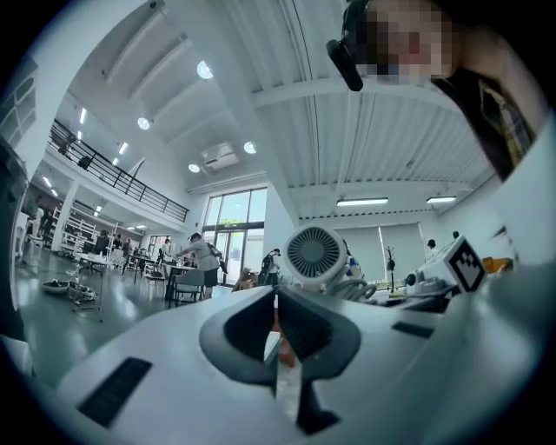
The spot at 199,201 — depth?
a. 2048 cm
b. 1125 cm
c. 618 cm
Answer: c. 618 cm
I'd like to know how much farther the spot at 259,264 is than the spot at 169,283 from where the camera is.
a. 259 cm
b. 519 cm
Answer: a. 259 cm
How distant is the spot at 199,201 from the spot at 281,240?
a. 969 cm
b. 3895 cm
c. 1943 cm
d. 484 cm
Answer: d. 484 cm
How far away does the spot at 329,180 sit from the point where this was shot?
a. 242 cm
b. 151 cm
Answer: a. 242 cm
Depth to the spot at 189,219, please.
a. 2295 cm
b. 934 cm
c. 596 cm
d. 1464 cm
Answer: c. 596 cm
